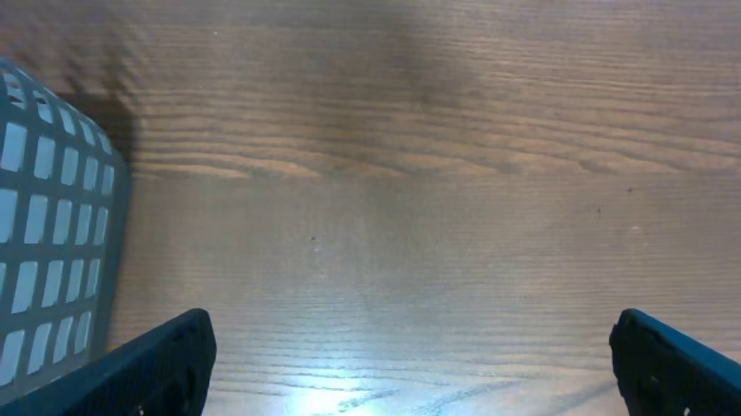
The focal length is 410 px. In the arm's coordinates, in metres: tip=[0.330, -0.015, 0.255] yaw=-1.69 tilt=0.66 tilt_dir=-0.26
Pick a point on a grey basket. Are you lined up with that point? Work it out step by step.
Grey basket: pixel (64, 169)
Going straight down, the gripper lands at: (374, 287)
Gap right in the picture ≈ -0.193 m
Gap up in the picture ≈ 0.073 m
Picture right, in the arm's axes = (cos(yaw), sin(yaw)) = (cos(-1.69), sin(-1.69)) = (-0.119, -0.993)
Picture up, in the arm's axes = (-sin(yaw), cos(yaw)) = (0.993, -0.119)
Move = gap right × picture right + gap up × picture up = -0.193 × (-0.119, -0.993) + 0.073 × (0.993, -0.119) = (0.095, 0.183) m
Target = tip + move = (0.330, -0.015) + (0.095, 0.183) = (0.425, 0.168) m
Distance to move = √(0.095² + 0.183²) = 0.206 m
Lined up (within 0.02 m)? 0.206 ≥ 0.02, so no
